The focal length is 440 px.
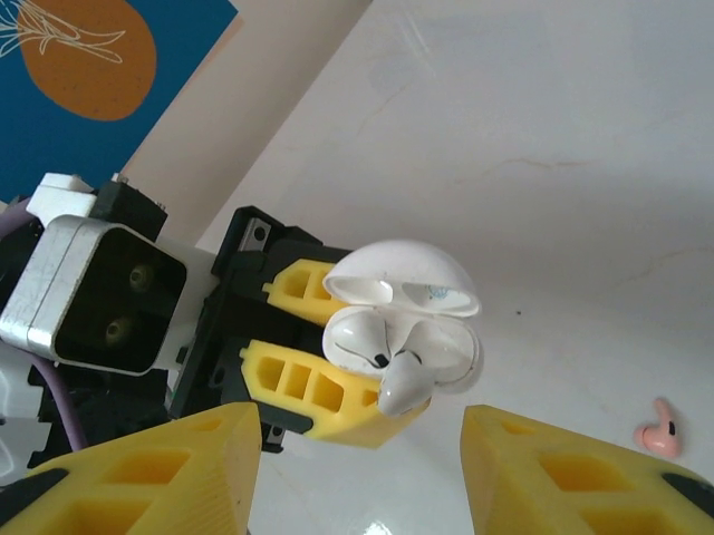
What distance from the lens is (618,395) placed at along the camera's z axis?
27.3cm

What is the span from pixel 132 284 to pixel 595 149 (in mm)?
365

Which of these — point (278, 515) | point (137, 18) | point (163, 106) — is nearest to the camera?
point (278, 515)

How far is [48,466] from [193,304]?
4.68 inches

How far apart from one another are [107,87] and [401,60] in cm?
39.9

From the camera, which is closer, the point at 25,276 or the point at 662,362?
the point at 25,276

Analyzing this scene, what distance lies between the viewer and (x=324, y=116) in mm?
627

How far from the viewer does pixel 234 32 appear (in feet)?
2.187

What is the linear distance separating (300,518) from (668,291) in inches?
12.82

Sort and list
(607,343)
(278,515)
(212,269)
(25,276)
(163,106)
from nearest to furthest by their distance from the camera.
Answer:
(25,276) → (212,269) → (607,343) → (278,515) → (163,106)

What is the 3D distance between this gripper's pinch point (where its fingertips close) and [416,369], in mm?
31

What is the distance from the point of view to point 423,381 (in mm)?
118

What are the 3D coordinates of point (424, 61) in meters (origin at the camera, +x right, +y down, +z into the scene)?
(0.090, -0.257, 0.548)

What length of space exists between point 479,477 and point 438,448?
0.261 metres

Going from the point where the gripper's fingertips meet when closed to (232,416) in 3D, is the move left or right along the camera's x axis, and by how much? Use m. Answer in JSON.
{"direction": "left", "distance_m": 0.024}

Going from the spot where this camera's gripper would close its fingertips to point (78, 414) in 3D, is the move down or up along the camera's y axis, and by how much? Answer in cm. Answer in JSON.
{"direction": "down", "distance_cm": 5.0}

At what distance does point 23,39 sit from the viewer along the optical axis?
521mm

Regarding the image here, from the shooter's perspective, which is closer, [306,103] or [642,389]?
[642,389]

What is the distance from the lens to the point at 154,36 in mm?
602

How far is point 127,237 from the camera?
13.0 centimetres

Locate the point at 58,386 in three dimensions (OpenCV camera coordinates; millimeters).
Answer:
(-153, 63, 225)

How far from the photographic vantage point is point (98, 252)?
0.122 meters

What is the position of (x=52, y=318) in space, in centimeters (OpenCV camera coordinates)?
(-8.0, 1.4, 11.6)

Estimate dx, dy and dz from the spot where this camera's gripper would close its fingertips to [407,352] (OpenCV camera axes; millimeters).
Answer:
(14, -10, 30)

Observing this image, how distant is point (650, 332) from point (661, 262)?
0.051 m

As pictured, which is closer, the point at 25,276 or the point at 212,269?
the point at 25,276

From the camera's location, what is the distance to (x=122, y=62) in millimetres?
589
